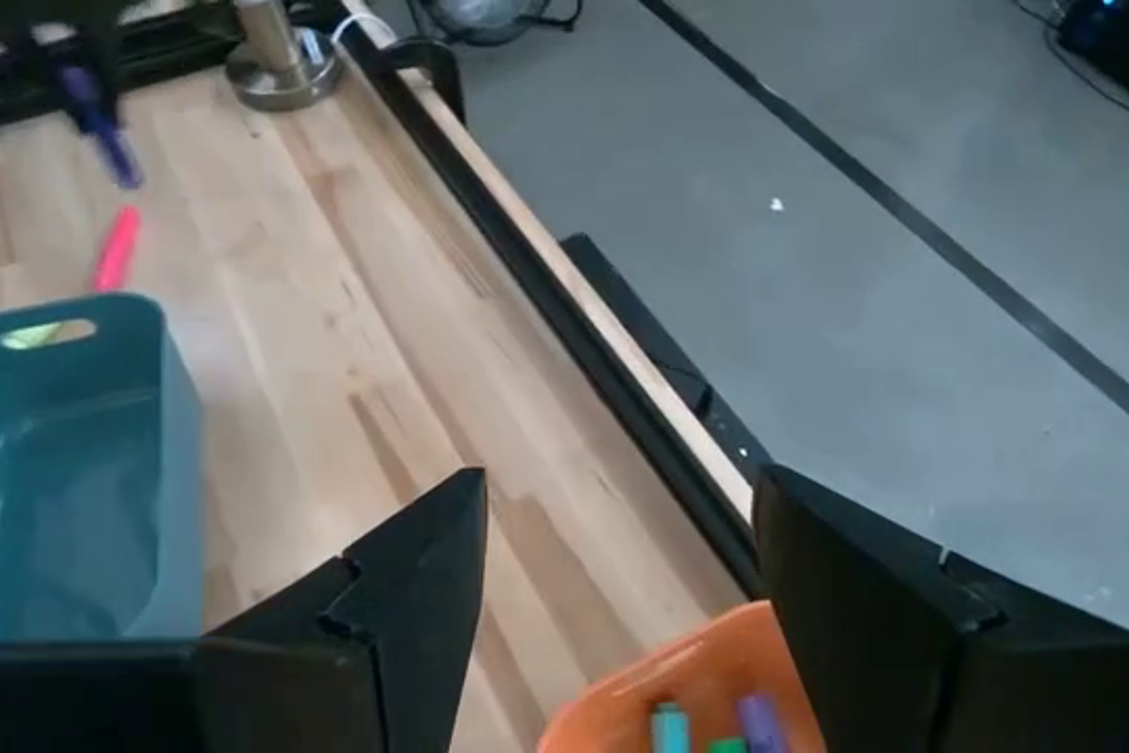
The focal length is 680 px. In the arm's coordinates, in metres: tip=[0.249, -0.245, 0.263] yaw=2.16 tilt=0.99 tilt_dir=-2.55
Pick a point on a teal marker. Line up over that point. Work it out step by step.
Teal marker: at (661, 722)
Where the gripper would land: (587, 720)
Gap right in the image ≈ 0.035 m
Gap up in the image ≈ 0.006 m
Image right, in the arm's axes = (cos(yaw), sin(yaw)) = (cos(2.16), sin(2.16)) = (-0.556, 0.831)
Image up, in the arm's axes = (-sin(yaw), cos(yaw)) = (-0.831, -0.556)
Move = gap right × image right + gap up × image up = 0.035 × (-0.556, 0.831) + 0.006 × (-0.831, -0.556) = (-0.024, 0.026) m
Target = tip + move = (0.249, -0.245) + (-0.024, 0.026) = (0.225, -0.219) m
Length of the move = √((-0.024)² + 0.026²) = 0.035 m
Lined up already (within 0.02 m)? 0.035 ≥ 0.02, so no
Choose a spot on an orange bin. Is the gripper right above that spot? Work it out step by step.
Orange bin: at (722, 666)
Where the gripper would land: (587, 720)
Gap right in the image ≈ 0.065 m
Gap up in the image ≈ 0.030 m
Image right, in the arm's axes = (cos(yaw), sin(yaw)) = (cos(2.16), sin(2.16)) = (-0.556, 0.831)
Image up, in the arm's axes = (-sin(yaw), cos(yaw)) = (-0.831, -0.556)
Move = gap right × image right + gap up × image up = 0.065 × (-0.556, 0.831) + 0.030 × (-0.831, -0.556) = (-0.061, 0.037) m
Target = tip + move = (0.249, -0.245) + (-0.061, 0.037) = (0.188, -0.208) m
Length of the move = √((-0.061)² + 0.037²) = 0.071 m
Lined up (within 0.02 m)? 0.071 ≥ 0.02, so no
